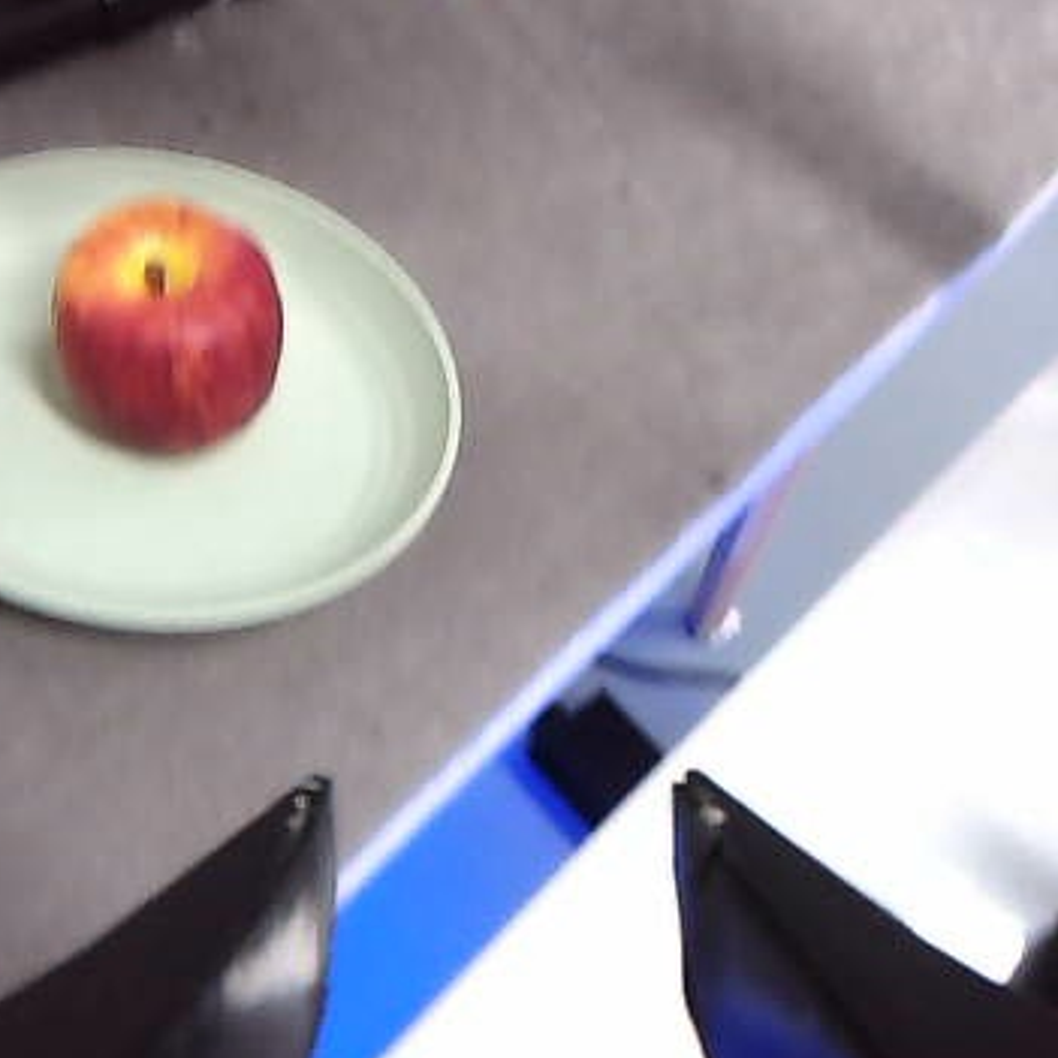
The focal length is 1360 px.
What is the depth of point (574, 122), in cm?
61.5
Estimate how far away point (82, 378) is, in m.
0.412
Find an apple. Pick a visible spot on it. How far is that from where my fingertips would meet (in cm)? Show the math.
Where the fingertips would meet: at (504, 820), depth ≈ 13.3 cm
Apple: at (164, 287), depth ≈ 40.8 cm
Forward = object depth - fingertip depth = 40.8 - 13.3 = 27.5 cm
Right of the fingertips ≈ -10.1 cm
Down from the fingertips ≈ -10.3 cm
Straight-line distance = √(forward² + right² + down²) = √(27.5² + (-10.1)² + (-10.3)²) = 31.1 cm
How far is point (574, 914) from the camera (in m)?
0.398
